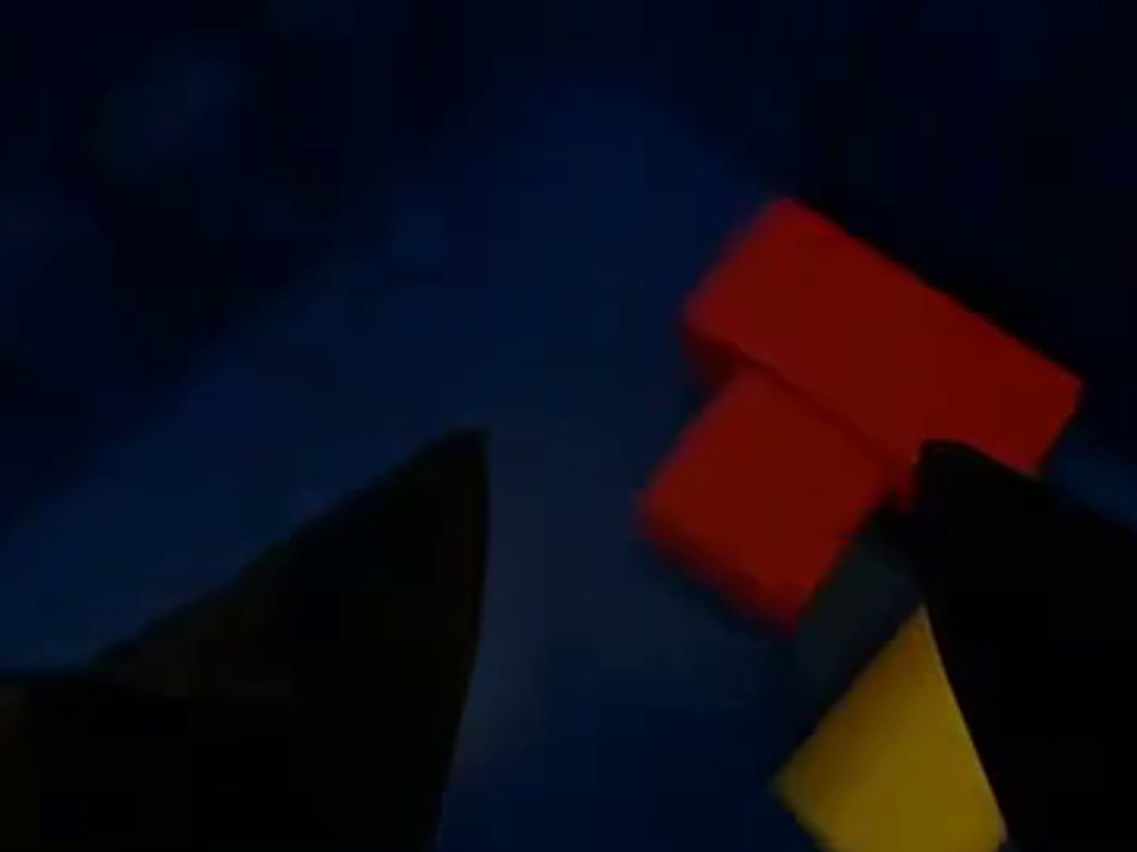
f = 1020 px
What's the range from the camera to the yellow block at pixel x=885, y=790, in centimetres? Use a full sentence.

The estimated depth of the yellow block at pixel x=885, y=790 from the camera is 14.7 cm.

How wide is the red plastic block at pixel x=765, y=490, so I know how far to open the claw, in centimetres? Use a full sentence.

The red plastic block at pixel x=765, y=490 is approximately 3.0 cm in width.

